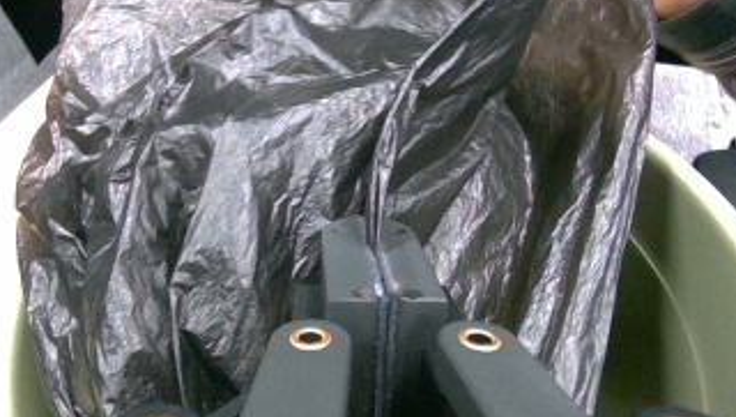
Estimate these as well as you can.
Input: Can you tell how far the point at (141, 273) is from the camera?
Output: Approx. 125 millimeters
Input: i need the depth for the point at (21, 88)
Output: Approx. 1606 millimeters
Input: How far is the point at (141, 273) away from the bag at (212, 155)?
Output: Approx. 41 millimeters
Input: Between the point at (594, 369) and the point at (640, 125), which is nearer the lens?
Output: The point at (594, 369)
